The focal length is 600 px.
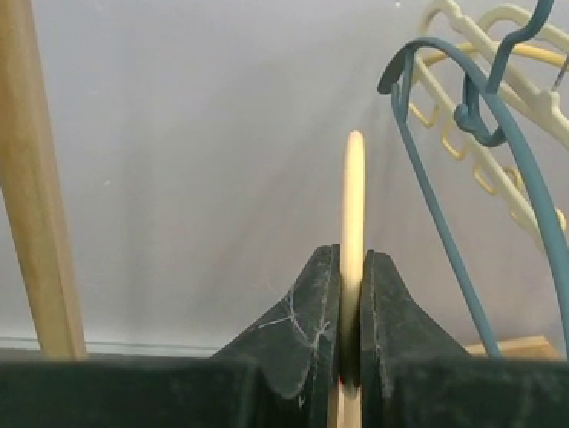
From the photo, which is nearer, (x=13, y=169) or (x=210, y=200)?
(x=13, y=169)

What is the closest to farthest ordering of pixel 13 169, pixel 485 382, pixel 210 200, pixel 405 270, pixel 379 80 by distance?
pixel 485 382, pixel 13 169, pixel 379 80, pixel 210 200, pixel 405 270

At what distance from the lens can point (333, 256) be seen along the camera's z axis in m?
0.138

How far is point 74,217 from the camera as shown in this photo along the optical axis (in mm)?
663

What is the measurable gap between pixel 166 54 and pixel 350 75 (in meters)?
0.168

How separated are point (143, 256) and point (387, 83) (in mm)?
339

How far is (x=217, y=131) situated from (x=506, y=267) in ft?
1.255

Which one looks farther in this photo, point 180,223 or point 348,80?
point 180,223

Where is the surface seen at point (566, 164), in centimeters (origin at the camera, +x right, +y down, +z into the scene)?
(30.4, -5.3, 61.6)

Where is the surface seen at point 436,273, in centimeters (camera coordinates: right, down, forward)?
(18.4, 7.2, 71.4)

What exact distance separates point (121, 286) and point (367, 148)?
33.1cm

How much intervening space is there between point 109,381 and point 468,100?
0.329 m

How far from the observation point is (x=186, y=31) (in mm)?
537

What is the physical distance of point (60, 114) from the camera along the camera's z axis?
588mm

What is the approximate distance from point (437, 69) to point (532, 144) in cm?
14.1

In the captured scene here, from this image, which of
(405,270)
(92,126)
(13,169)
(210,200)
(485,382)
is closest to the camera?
(485,382)

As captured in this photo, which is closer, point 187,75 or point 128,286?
point 187,75

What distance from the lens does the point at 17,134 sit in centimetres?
25.5

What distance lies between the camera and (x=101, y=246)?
0.687 meters

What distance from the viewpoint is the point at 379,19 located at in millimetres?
526

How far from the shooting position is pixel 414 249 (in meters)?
0.691

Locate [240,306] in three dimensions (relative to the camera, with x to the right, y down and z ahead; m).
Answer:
(-0.052, 0.111, 0.746)

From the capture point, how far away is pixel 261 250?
69.1 centimetres
